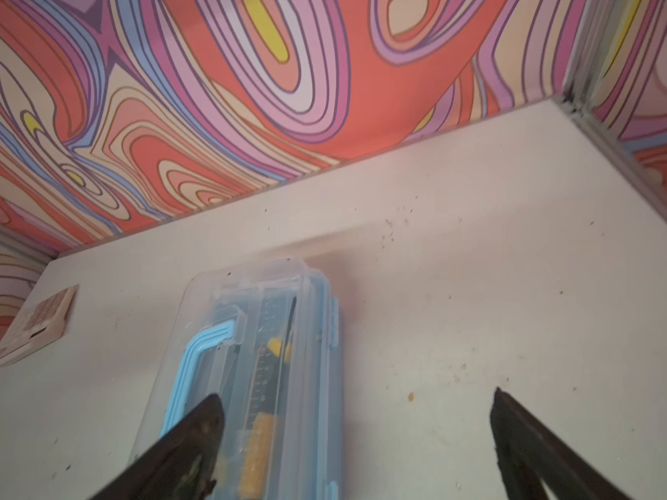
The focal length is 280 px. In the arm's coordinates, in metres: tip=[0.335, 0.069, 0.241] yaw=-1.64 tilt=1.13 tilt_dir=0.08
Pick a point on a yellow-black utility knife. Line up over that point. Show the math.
Yellow-black utility knife: at (257, 454)
Spot straight below the gripper: (419, 448)
Error right in the picture ≈ -0.123 m
Error up in the picture ≈ -0.006 m
Picture right, in the arm's axes = (cos(yaw), sin(yaw)) = (cos(-1.64), sin(-1.64)) = (-0.069, -0.998)
Picture up, in the arm's axes = (-sin(yaw), cos(yaw)) = (0.998, -0.069)
Move = error right × picture right + error up × picture up = -0.123 × (-0.069, -0.998) + (-0.006) × (0.998, -0.069) = (0.002, 0.123) m
Target = tip + move = (0.335, 0.069) + (0.002, 0.123) = (0.337, 0.192) m
Distance to move = √(0.002² + 0.123²) = 0.123 m
Already lined up (within 0.02 m)? 0.123 ≥ 0.02, so no
